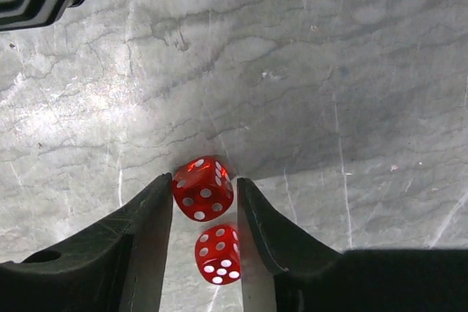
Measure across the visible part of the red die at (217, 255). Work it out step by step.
Real span ≈ 2.4 cm
Endpoints: (215, 226), (219, 284)
Apparent span = sqrt((219 - 215)^2 + (284 - 226)^2) = 58 px
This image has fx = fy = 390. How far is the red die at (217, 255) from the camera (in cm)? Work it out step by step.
Depth = focal length * real span / apparent span = 390 * 2.4 / 58 = 16.1 cm
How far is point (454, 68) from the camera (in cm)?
13.4
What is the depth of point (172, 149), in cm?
15.1
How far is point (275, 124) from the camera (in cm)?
14.5
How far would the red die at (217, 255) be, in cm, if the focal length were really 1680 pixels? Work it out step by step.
Depth = focal length * real span / apparent span = 1680 * 2.4 / 58 = 69.5 cm
